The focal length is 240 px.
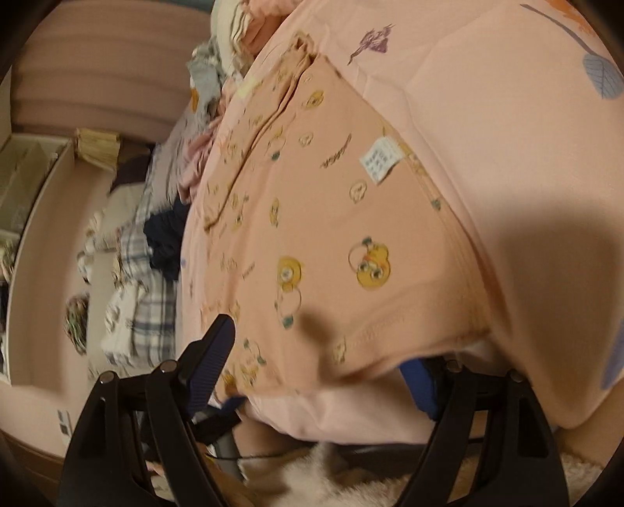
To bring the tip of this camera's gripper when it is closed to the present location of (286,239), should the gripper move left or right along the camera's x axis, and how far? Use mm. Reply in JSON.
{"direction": "left", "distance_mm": 22}

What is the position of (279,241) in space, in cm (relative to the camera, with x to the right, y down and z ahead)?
(-2.7, -1.1, 19.4)

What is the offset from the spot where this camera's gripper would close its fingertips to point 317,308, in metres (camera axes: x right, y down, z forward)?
(0.002, -0.005, 0.012)

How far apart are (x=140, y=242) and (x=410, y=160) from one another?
1.044 metres

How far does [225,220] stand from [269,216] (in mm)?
165

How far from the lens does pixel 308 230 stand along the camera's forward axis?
6.49 inches

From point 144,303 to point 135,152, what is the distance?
4.425ft

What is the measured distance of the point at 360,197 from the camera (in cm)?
13.0

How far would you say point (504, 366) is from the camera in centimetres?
6.4

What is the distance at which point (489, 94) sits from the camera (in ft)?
0.236

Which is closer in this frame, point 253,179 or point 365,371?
point 365,371

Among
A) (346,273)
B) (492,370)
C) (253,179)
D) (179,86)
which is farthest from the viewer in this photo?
(179,86)

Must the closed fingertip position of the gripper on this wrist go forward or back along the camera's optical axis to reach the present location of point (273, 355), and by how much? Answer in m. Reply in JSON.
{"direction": "forward", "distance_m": 0.036}

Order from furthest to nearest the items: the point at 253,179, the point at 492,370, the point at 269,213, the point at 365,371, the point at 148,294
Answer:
1. the point at 148,294
2. the point at 253,179
3. the point at 269,213
4. the point at 365,371
5. the point at 492,370

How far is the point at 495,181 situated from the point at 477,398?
83 mm

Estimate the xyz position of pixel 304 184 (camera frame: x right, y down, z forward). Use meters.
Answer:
(-0.006, -0.054, 0.176)

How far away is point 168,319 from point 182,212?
14.98 inches

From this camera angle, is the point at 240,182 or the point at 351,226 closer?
the point at 351,226

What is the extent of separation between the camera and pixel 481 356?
7.3 cm

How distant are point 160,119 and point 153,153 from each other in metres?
0.321

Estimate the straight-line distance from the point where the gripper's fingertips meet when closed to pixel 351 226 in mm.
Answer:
57

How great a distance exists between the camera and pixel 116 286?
81.5cm

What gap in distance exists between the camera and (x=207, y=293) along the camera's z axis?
0.381 m

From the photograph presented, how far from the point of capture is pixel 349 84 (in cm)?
15.4

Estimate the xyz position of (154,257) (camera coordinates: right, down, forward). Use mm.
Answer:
(-518, 9, 663)

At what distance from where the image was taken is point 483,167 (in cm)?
7.9
